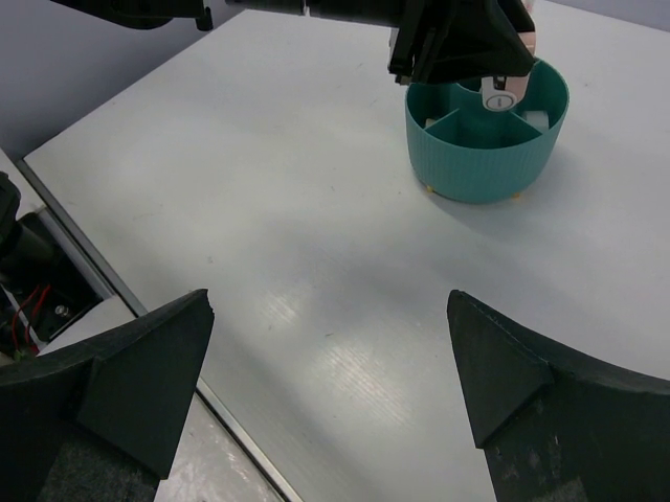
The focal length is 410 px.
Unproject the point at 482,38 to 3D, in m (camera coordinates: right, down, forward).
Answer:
(0.087, -0.132, 0.256)

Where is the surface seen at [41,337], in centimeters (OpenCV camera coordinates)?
(-31.5, 9.3, 42.3)

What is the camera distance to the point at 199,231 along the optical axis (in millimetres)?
476

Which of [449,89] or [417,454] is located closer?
[417,454]

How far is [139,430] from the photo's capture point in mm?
98

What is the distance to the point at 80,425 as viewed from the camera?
0.08 meters

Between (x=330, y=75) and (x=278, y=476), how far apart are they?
0.51 m

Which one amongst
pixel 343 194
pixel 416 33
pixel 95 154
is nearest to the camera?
pixel 416 33

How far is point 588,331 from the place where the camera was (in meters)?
0.35

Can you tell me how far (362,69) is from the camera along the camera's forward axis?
587 mm

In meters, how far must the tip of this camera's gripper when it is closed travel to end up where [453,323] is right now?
0.04

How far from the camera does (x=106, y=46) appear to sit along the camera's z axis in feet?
2.18

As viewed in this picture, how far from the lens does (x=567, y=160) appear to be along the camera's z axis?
447mm

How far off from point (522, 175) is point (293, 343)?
0.877ft

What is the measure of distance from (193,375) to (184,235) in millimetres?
375

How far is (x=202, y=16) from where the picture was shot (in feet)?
0.73

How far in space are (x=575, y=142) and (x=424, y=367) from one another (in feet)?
1.02

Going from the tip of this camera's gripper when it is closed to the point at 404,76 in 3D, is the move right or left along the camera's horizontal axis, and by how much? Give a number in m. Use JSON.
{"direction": "right", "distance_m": 0.045}

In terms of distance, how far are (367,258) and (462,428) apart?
7.01 inches

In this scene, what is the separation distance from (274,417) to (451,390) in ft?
0.50

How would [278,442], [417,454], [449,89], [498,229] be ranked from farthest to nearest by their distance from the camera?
[498,229] > [449,89] > [278,442] > [417,454]

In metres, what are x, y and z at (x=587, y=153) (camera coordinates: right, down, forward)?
(0.268, -0.105, 0.448)

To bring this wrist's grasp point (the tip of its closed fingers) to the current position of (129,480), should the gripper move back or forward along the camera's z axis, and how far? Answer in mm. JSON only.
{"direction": "back", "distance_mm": 55}

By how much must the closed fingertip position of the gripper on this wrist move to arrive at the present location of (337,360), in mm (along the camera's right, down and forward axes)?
(0, 82, 222)

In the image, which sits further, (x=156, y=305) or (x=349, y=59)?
(x=349, y=59)

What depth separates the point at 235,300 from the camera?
0.42 metres

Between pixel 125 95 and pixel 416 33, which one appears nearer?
pixel 416 33
